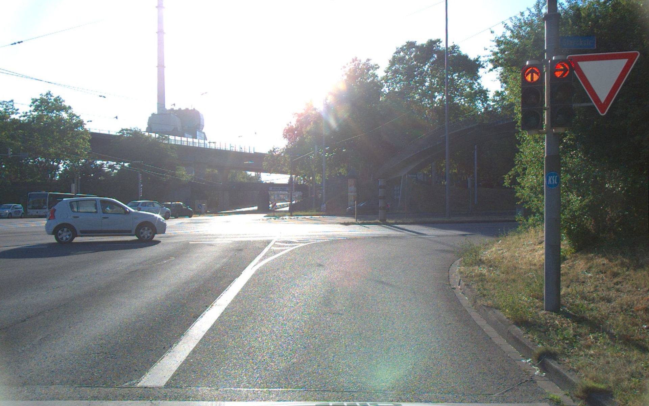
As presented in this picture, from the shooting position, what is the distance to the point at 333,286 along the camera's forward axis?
9685mm

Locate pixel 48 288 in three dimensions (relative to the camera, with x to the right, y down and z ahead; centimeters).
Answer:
(-492, 148, 955)

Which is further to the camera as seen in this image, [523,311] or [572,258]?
[572,258]

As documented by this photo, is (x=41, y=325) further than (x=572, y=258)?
No

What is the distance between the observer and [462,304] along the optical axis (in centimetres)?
822

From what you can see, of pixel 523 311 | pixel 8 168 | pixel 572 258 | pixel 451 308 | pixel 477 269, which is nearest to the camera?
pixel 523 311

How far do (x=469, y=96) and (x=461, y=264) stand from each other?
219 feet

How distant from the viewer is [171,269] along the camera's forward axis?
39.8ft

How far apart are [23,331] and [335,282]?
527cm

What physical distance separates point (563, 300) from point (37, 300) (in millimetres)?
7669

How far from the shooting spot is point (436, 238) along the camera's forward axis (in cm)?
2167

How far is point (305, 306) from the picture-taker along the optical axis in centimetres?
792

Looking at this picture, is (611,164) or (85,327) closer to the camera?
(85,327)

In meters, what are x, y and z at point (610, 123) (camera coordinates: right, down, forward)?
(4.60, -1.18, 8.95)

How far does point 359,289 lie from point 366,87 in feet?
232

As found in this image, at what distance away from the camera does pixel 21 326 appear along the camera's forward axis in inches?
259

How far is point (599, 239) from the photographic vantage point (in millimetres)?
10830

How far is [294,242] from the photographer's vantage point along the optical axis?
19102mm

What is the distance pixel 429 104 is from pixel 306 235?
5436cm

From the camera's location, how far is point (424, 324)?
6.87 meters

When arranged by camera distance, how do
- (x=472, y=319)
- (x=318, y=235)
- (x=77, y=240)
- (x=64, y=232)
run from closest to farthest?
(x=472, y=319) → (x=64, y=232) → (x=77, y=240) → (x=318, y=235)

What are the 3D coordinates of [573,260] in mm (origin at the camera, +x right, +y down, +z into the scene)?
(4506, 1065, 10099)

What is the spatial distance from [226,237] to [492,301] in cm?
1517
